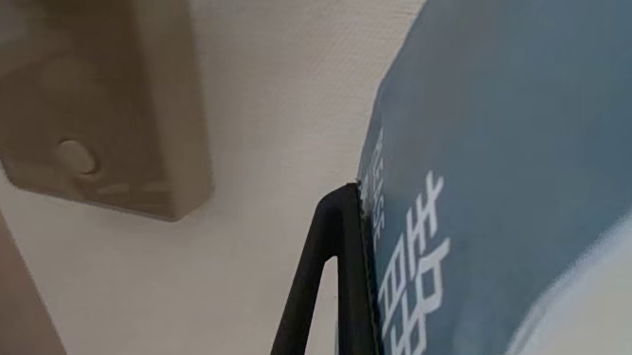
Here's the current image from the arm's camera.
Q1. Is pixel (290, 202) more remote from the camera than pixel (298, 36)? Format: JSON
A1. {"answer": true}

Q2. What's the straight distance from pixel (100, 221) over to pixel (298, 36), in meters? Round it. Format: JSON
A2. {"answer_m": 0.14}

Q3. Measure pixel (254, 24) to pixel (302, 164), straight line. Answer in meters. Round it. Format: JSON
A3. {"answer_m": 0.05}

